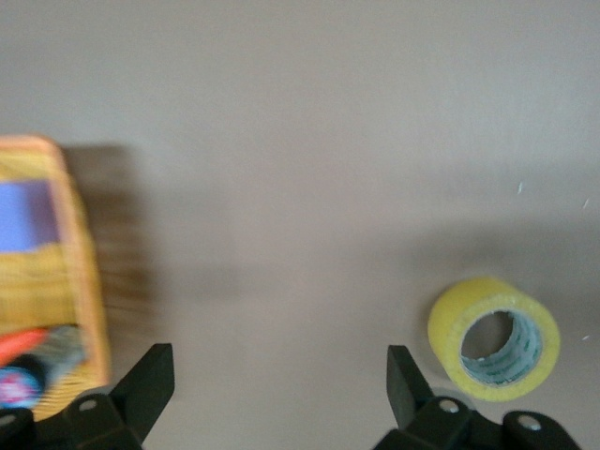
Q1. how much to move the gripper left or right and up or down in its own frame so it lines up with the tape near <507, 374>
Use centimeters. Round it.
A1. It's 21 cm to the right and 9 cm down.

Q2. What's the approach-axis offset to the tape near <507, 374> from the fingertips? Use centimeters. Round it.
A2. That'd be 17 cm.

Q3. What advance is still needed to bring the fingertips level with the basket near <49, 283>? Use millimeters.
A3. Around 214 mm to go.

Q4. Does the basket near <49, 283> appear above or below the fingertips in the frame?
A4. In the frame, the basket near <49, 283> is above the fingertips.

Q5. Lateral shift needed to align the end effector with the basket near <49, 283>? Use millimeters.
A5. About 257 mm to the left.

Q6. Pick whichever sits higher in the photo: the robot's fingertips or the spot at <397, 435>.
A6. In the photo, the robot's fingertips appear higher than the spot at <397, 435>.

